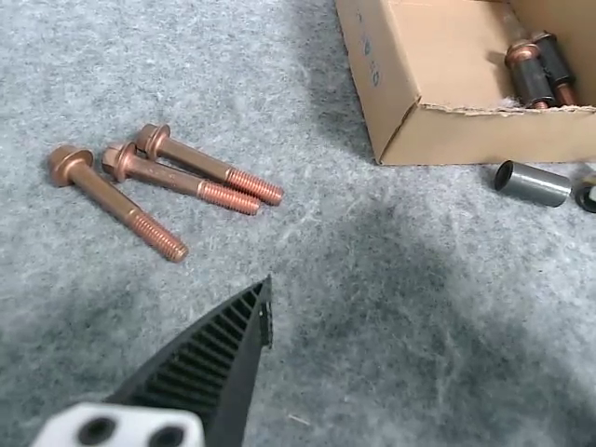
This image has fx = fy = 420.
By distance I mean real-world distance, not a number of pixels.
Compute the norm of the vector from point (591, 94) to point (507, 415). Approx. 20.7 cm
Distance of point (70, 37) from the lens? Approx. 24.5 cm
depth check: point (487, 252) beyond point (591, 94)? No
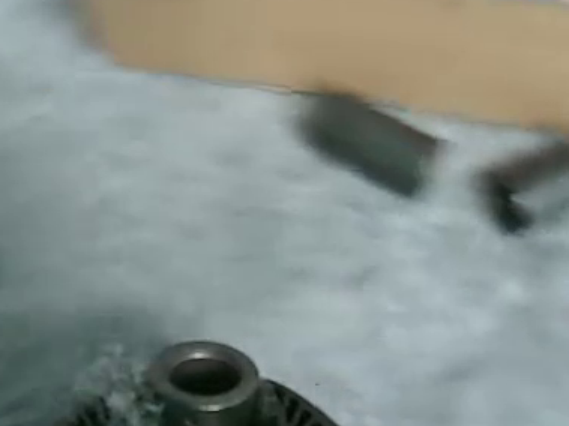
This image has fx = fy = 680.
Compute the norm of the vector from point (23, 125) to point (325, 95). Approx. 9.2 cm
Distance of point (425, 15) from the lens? Approx. 17.3 cm
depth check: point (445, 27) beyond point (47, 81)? No
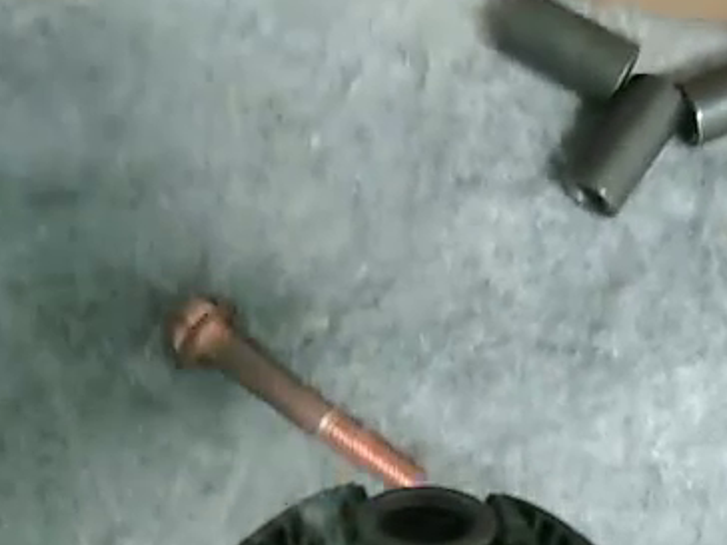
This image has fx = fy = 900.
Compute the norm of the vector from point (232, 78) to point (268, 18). Approx. 2.0 cm
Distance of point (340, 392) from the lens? Approx. 23.0 cm
